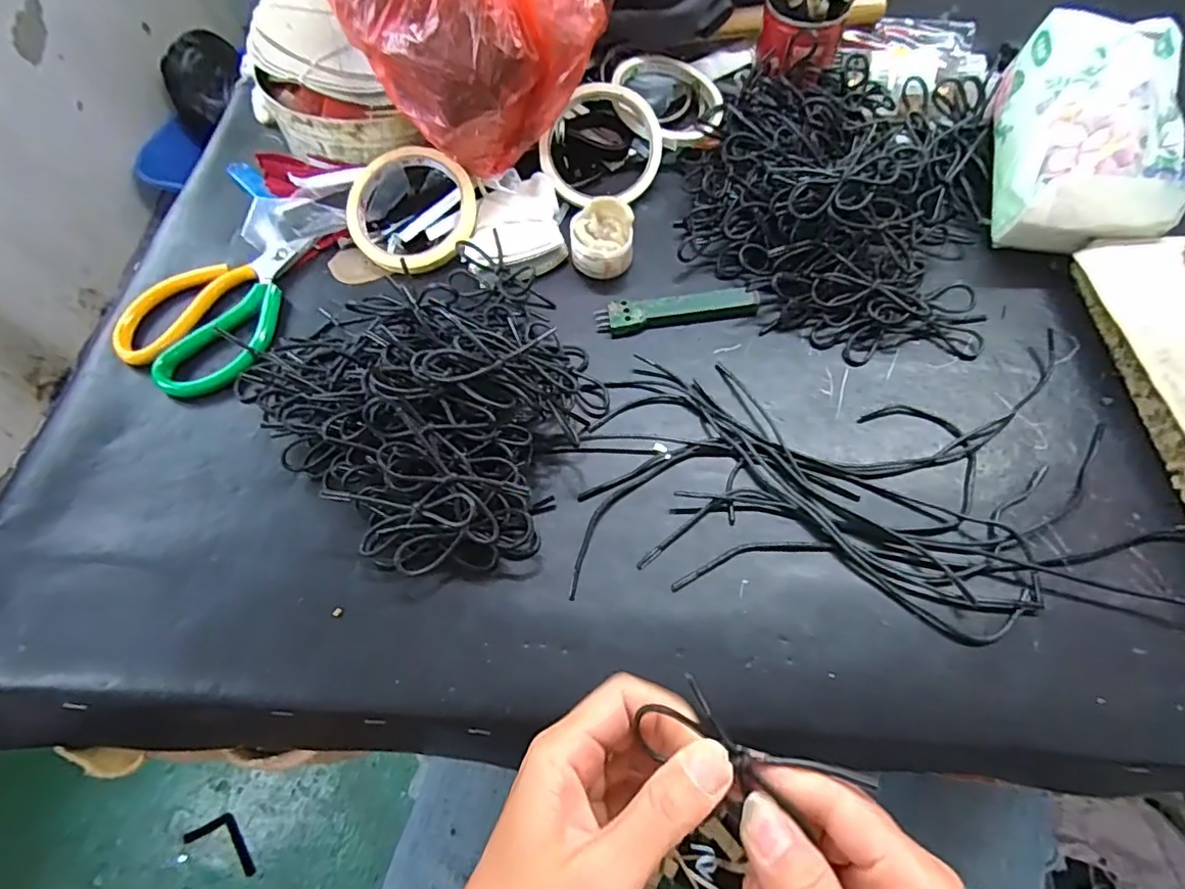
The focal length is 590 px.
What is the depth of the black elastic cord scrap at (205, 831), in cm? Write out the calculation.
Edges: (219, 815), (251, 876)
Physical span ~ 10.4 cm
Apparent span = sqrt((251 - 219)**2 + (876 - 815)**2) = 69 px
Depth = focal length * physical span / apparent span = 590 * 10.4 / 69 = 88.9 cm
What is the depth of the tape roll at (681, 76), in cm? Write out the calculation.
Edges: (636, 55), (710, 145)
Physical span ~ 9.4 cm
Apparent span = sqrt((710 - 636)**2 + (145 - 55)**2) = 117 px
Depth = focal length * physical span / apparent span = 590 * 9.4 / 117 = 47.4 cm
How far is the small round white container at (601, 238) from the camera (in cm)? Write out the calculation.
Edges: (601, 196), (601, 280)
Physical span ~ 5.9 cm
Apparent span = 280 - 196 = 84 px
Depth = focal length * physical span / apparent span = 590 * 5.9 / 84 = 41.4 cm
